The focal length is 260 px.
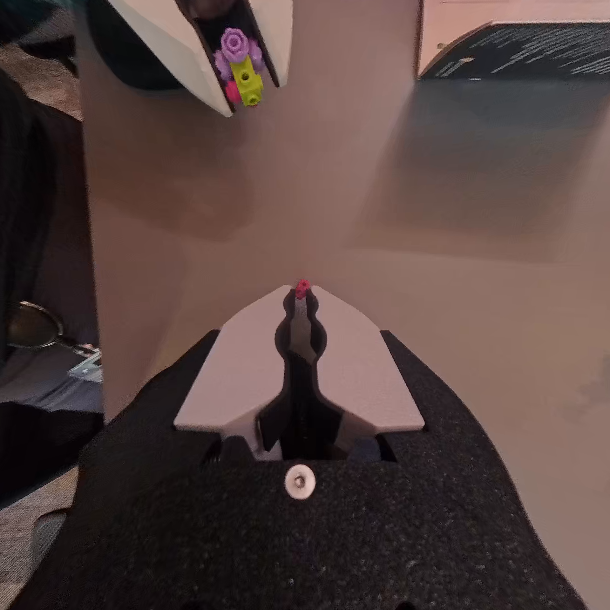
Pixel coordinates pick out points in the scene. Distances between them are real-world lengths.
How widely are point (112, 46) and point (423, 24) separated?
20.2cm

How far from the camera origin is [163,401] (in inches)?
2.72

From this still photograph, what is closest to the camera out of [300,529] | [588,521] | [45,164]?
[300,529]

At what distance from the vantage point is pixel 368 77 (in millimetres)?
168

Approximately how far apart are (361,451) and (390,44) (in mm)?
237

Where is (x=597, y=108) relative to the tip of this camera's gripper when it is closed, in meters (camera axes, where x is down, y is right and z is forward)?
(-0.111, 0.178, 0.010)

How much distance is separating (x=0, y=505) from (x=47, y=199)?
0.331m

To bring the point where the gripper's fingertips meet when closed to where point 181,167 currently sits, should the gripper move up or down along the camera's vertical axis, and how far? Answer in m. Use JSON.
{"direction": "up", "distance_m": 0.086}

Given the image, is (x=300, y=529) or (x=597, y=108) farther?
(x=597, y=108)

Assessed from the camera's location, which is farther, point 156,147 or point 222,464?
point 156,147

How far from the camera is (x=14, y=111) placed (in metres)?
0.172

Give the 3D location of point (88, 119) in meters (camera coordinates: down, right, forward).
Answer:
(-0.132, -0.154, 0.182)

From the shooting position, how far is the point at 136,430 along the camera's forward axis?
6.2 cm

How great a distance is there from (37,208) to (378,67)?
24.9cm

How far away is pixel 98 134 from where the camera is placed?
0.593ft

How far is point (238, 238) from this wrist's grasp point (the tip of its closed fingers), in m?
0.059

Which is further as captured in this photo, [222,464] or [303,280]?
[303,280]

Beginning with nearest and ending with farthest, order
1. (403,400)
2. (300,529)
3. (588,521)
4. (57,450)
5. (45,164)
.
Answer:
(300,529) → (403,400) → (588,521) → (45,164) → (57,450)

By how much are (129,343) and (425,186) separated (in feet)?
0.706

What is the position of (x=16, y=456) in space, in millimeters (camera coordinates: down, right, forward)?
(174, -332, 295)

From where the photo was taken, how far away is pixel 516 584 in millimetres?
39

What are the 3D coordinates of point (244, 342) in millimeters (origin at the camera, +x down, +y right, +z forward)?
(13, -21, 90)

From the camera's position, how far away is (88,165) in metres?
0.179

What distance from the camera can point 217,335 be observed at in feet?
0.303

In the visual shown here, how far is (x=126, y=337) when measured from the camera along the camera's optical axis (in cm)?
16.8

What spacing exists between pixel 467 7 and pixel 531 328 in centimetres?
20.5

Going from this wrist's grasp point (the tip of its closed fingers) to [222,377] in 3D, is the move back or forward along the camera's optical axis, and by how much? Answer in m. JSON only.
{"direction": "back", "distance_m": 0.068}
